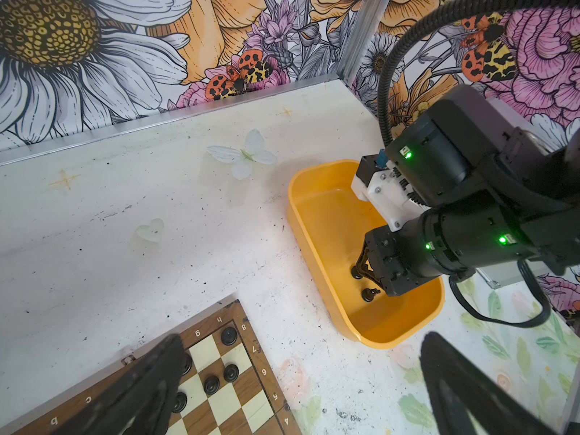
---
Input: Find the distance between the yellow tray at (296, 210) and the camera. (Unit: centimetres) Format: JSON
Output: {"estimate_cm": 32.9}
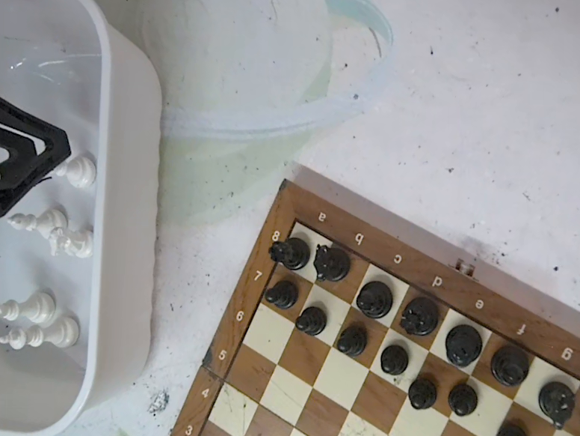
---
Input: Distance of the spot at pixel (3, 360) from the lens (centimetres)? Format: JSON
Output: {"estimate_cm": 39.5}
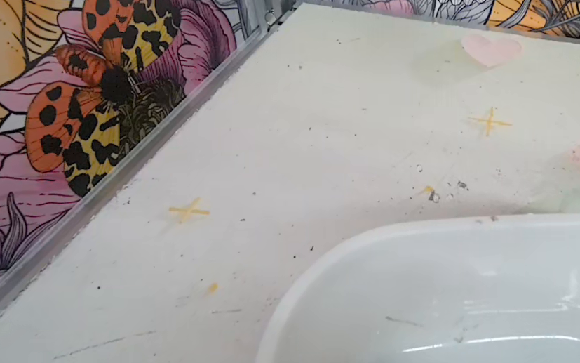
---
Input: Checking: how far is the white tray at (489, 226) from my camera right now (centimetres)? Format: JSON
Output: {"estimate_cm": 17.0}
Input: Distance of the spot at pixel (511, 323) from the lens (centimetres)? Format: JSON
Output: {"estimate_cm": 19.4}
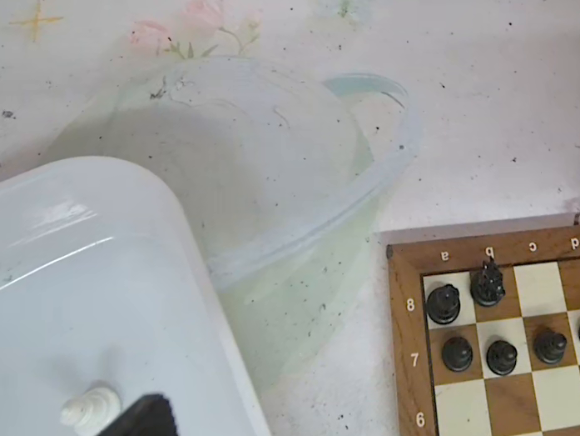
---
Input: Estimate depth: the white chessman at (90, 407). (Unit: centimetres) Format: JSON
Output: {"estimate_cm": 31.3}
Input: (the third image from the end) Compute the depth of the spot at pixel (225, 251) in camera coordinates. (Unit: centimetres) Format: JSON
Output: {"estimate_cm": 33.8}
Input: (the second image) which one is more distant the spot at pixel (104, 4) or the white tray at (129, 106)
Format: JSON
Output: {"estimate": "spot at pixel (104, 4)"}
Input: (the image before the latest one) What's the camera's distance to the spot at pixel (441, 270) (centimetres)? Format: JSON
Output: {"estimate_cm": 18.4}
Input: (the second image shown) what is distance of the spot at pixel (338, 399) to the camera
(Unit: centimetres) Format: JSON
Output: {"estimate_cm": 28.3}
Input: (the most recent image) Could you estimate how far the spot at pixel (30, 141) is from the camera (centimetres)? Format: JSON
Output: {"estimate_cm": 38.0}
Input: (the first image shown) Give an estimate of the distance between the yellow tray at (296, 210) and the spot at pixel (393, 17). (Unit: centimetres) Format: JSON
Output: {"estimate_cm": 49.8}
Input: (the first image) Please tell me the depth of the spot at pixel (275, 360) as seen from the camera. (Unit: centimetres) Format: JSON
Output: {"estimate_cm": 30.6}
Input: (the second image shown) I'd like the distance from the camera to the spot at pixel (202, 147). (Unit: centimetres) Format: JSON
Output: {"estimate_cm": 35.1}
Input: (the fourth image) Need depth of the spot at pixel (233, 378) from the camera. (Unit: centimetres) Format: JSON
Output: {"estimate_cm": 25.7}
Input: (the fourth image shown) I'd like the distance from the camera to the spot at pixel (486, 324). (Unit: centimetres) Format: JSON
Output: {"estimate_cm": 29.6}
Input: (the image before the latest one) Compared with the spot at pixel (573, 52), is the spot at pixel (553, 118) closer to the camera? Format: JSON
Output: {"estimate": true}
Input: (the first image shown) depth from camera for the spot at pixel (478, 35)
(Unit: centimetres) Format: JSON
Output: {"estimate_cm": 41.2}
